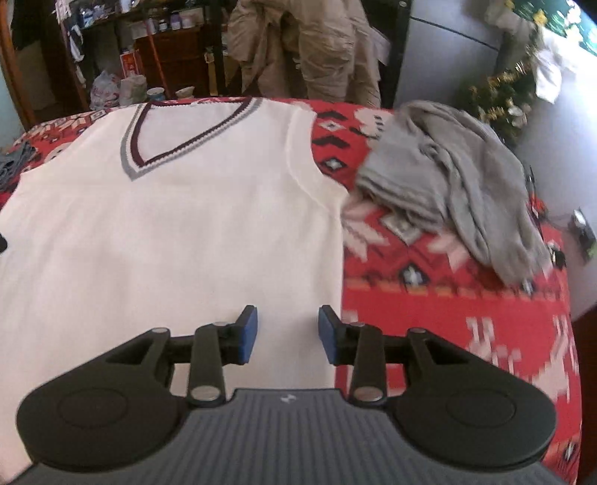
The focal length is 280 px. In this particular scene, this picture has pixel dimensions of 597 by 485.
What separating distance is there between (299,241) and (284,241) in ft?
0.037

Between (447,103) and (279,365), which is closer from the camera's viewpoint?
(279,365)

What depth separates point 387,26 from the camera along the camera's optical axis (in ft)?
3.201

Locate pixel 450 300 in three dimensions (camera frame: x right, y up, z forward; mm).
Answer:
(123, -41, 180)

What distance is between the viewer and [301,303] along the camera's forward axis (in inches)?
6.96

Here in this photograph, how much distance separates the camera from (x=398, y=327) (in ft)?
0.558

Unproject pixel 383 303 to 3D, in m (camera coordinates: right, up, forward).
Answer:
(0.067, -0.040, 0.182)

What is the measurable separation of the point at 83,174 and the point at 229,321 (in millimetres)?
277

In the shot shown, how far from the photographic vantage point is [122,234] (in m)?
0.211

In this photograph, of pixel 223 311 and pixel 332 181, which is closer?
pixel 223 311

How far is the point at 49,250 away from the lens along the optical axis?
0.649ft

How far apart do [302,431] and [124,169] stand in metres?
0.322

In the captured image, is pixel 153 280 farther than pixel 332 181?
No

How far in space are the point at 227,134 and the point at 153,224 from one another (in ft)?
0.492

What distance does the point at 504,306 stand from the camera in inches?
6.80

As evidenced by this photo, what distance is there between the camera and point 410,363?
0.241 ft

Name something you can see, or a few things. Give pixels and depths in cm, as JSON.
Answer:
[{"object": "red patterned cloth", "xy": [448, 317], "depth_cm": 17.2}, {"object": "white vest", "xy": [179, 224], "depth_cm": 21.8}, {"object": "crumpled grey garment", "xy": [455, 175], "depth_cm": 22.5}]

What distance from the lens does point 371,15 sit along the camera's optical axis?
96.7cm
